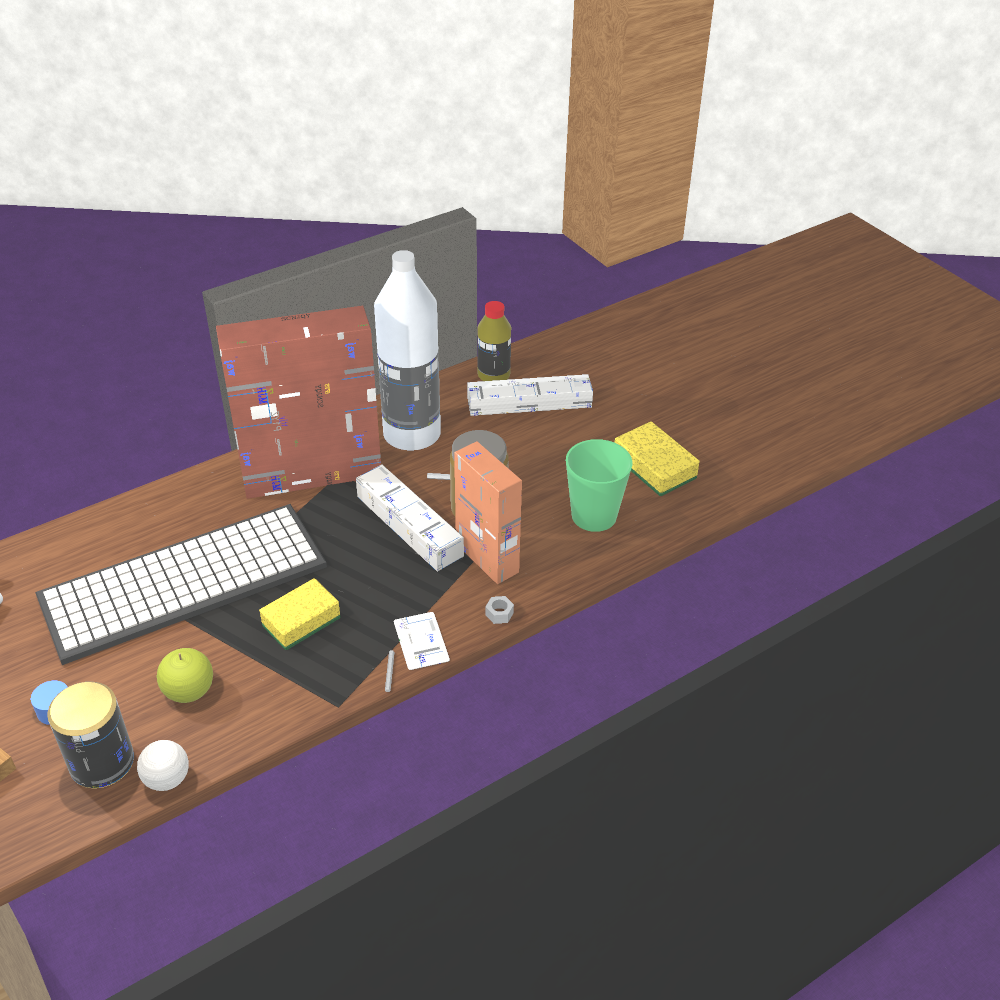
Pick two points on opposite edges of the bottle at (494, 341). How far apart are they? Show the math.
Real size ≈ 13.1 cm
Edges: (494, 301), (494, 380)
Apparent size = 380 − 301 = 79 px
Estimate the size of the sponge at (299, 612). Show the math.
Real size ≈ 9.3 cm
Edges: (268, 632), (331, 594)
Apparent size = √((331 − 268)² + (632 − 594)²) = 74 px
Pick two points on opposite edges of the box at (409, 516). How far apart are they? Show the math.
Real size ≈ 5.5 cm
Edges: (396, 531), (423, 502)
Apparent size = √((423 − 396)² + (531 − 502)²) = 40 px
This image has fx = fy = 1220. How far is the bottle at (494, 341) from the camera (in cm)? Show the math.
Depth = focal length × real size / apparent size = 1220 × 13.1 / 79 = 202.3 cm
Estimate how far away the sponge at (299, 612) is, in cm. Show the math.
Depth = focal length × real size / apparent size = 1220 × 9.3 / 74 = 153.3 cm
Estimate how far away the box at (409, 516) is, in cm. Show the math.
Depth = focal length × real size / apparent size = 1220 × 5.5 / 40 = 167.8 cm
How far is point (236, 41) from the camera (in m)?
3.699
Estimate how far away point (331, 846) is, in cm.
239.2
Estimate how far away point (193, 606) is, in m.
1.582
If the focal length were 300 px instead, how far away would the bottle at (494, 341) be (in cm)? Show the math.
Depth = focal length × real size / apparent size = 300 × 13.1 / 79 = 49.7 cm
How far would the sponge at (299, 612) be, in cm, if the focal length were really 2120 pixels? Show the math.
Depth = focal length × real size / apparent size = 2120 × 9.3 / 74 = 266.4 cm
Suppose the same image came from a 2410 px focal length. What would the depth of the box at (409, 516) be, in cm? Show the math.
Depth = focal length × real size / apparent size = 2410 × 5.5 / 40 = 331.4 cm
